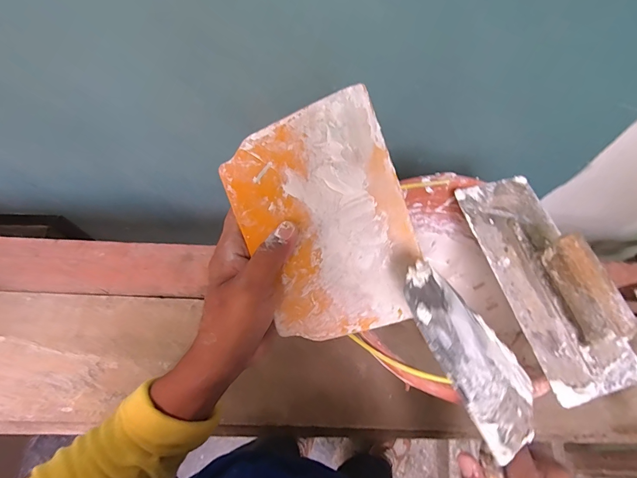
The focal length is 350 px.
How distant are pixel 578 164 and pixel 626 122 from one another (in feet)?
0.359

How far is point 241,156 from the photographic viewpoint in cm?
28.6

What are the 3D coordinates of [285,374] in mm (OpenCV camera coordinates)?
(-47, 196, 513)

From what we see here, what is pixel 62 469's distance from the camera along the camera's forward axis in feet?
0.961

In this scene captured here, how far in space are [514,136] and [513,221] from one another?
24.9 cm

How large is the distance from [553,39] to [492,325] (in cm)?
45.3

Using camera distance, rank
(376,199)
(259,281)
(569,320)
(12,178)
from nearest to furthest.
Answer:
1. (259,281)
2. (376,199)
3. (569,320)
4. (12,178)

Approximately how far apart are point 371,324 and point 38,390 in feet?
1.605

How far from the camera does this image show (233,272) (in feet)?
0.898

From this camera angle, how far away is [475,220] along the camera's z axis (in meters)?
0.433

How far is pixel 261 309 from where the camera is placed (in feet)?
0.871

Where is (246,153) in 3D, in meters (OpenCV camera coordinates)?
(-0.058, -0.070, 0.287)

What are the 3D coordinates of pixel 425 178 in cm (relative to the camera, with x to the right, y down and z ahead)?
(14.2, -8.0, 46.0)

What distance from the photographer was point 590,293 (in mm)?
331

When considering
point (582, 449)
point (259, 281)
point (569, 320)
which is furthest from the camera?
point (582, 449)

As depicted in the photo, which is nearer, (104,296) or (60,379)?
(60,379)

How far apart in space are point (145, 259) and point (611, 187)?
0.903 m

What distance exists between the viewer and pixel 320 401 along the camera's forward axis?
0.518m

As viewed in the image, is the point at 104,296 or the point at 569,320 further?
the point at 104,296

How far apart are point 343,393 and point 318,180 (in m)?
0.357

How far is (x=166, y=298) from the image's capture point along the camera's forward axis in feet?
1.842

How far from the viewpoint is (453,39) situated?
2.182 feet

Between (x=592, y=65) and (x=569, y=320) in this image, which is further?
(x=592, y=65)
